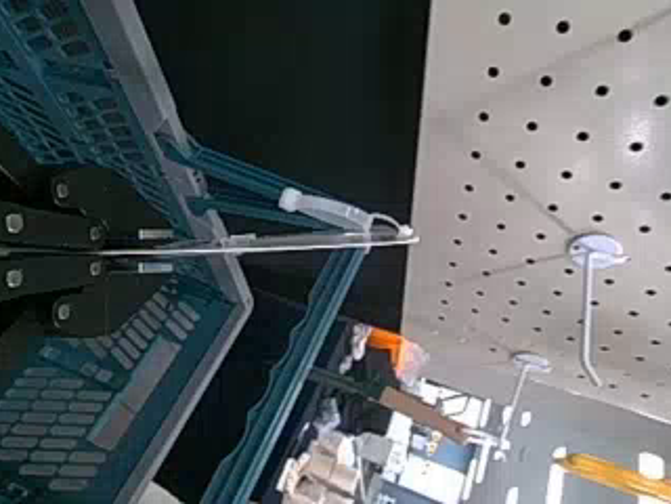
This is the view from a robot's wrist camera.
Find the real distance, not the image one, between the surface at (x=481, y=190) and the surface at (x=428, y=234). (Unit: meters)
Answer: 0.067 m
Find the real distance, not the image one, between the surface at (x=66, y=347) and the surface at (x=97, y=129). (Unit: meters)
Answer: 0.195 m
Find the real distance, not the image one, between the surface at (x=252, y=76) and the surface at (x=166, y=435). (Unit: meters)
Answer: 0.267 m
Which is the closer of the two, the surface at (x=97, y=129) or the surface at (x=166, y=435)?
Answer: The surface at (x=97, y=129)
